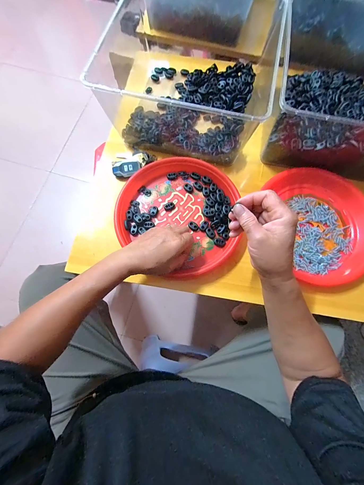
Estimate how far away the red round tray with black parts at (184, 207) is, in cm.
39.8
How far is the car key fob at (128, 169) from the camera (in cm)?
42.4
